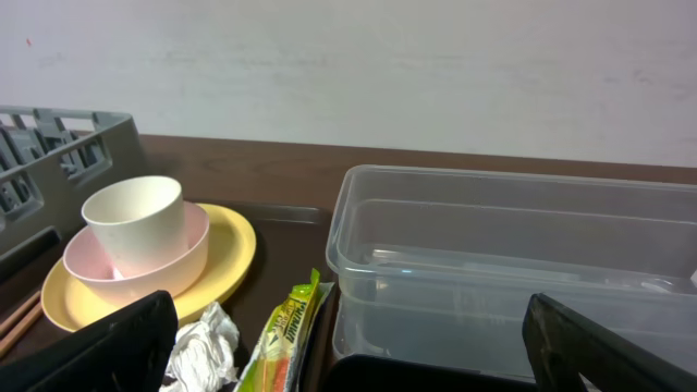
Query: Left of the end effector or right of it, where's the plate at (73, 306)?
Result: Left, that's it.
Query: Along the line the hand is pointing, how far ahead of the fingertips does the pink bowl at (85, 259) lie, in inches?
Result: Approximately 6.9in.
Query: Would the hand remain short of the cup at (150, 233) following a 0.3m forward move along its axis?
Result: no
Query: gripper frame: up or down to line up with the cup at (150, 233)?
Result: You'd move down.
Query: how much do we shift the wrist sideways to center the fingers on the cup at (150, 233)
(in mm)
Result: 155mm left.
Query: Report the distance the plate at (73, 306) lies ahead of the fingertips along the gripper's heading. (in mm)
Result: Estimated 162mm.
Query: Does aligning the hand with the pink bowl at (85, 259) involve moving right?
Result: no
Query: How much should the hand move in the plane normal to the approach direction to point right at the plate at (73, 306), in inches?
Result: The gripper should go 9.3in left and 5.6in down.
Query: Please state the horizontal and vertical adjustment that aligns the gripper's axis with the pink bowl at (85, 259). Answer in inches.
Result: Move 8.8in left and 4.1in down.
